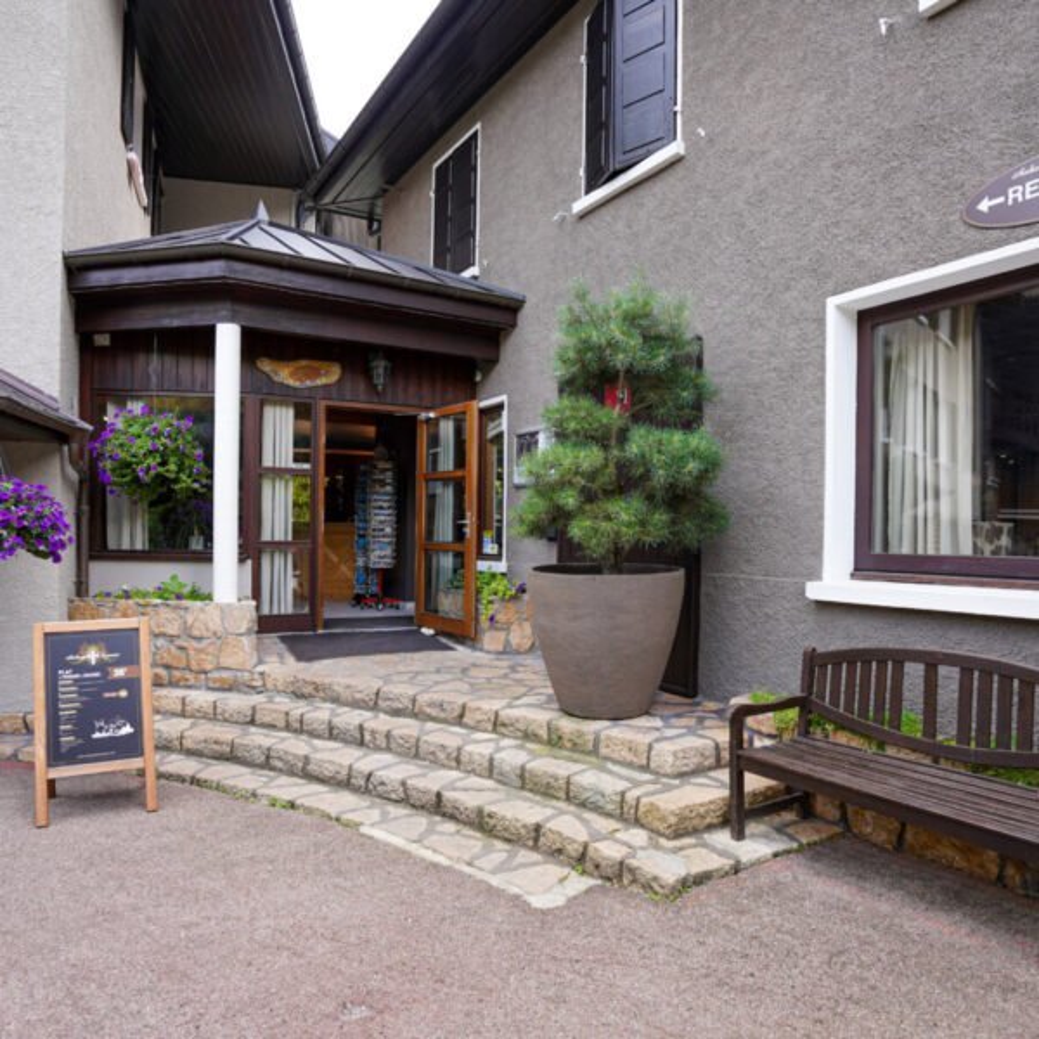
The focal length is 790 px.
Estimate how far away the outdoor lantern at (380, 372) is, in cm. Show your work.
Edges: (379, 351), (379, 394)
Real size ≈ 37.2 cm
Apparent size = 394 − 351 = 43 px
Depth = focal length × real size ÷ apparent size = 790 × 37.2 ÷ 43 = 683.4 cm
